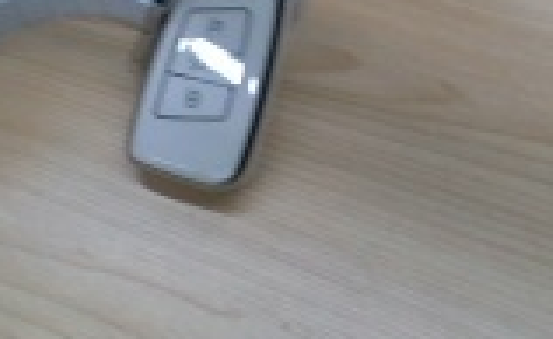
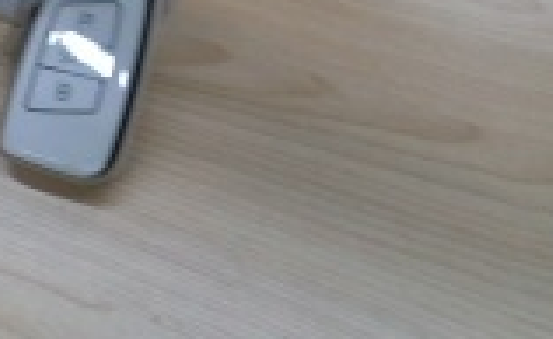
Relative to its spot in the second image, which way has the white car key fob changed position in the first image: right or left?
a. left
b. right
b
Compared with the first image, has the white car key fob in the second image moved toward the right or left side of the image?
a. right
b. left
b
